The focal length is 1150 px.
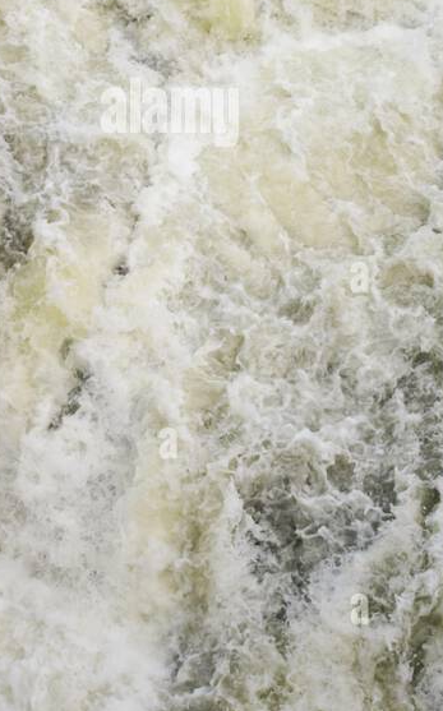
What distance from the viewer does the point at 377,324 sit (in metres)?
7.83

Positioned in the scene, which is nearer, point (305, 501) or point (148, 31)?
point (305, 501)

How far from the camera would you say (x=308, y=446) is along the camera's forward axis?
746cm

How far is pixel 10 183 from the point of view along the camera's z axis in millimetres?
8100

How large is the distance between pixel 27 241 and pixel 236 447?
2.02m

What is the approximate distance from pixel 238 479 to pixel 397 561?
1059 millimetres

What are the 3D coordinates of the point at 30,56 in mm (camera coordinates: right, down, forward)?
(-1474, -2289, 8611)

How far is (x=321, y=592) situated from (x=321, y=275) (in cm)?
212

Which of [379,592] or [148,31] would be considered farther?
[148,31]

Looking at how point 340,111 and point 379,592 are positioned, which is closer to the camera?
point 379,592

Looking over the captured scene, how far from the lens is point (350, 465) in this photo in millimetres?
7429

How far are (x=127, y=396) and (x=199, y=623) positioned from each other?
146 cm

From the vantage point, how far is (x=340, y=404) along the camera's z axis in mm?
7602

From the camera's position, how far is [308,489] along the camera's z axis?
7372 millimetres

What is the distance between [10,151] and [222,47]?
194cm

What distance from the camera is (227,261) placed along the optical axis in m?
8.03

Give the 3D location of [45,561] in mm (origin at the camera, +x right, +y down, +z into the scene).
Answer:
(-1083, 1235, 7305)

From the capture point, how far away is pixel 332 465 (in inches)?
292

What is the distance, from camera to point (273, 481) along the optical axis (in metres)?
7.38

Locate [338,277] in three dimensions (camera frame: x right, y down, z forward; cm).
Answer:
(80, -54, 798)

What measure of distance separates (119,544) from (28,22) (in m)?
4.11
